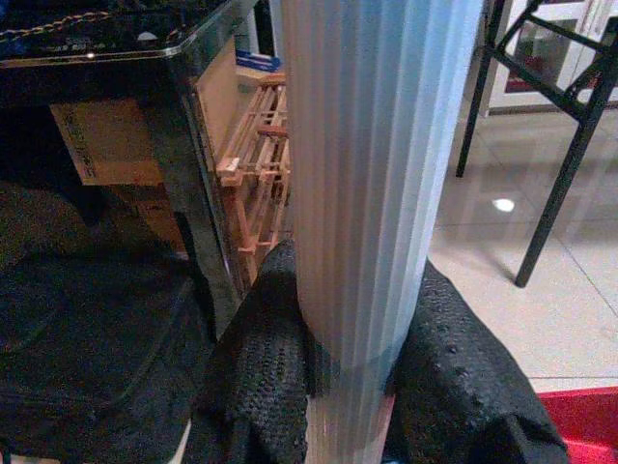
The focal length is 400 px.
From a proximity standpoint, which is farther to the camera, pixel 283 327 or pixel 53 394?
pixel 53 394

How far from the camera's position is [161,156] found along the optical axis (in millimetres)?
679

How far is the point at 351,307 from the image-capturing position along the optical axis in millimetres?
61

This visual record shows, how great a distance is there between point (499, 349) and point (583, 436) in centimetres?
61.3

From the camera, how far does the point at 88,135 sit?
0.757 m

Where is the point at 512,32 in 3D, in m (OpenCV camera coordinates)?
(0.573, -0.562, 1.111)

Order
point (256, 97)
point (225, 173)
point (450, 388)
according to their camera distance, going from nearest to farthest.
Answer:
1. point (450, 388)
2. point (225, 173)
3. point (256, 97)

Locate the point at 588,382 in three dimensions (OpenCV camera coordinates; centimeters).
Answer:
(61.3, 33.4, 86.4)

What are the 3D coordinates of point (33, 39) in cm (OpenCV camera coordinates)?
(-47.6, -32.9, 67.8)

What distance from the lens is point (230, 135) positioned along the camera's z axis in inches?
34.48

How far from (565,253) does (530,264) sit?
0.818 ft

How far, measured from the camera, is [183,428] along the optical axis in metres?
0.811

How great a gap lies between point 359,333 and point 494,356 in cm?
2.1

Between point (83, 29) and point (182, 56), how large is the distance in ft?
0.872

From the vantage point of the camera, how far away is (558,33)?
95.4 centimetres

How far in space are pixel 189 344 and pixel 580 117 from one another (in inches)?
36.84

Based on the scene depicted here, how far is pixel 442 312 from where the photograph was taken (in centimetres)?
6.9

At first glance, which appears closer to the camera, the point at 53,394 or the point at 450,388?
the point at 450,388

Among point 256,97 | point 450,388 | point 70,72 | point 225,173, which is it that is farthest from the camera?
point 256,97

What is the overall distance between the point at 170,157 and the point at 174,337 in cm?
34.9

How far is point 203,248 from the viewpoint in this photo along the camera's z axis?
32.19 inches

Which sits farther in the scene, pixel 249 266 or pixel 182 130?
pixel 249 266

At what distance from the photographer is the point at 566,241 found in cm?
121.2
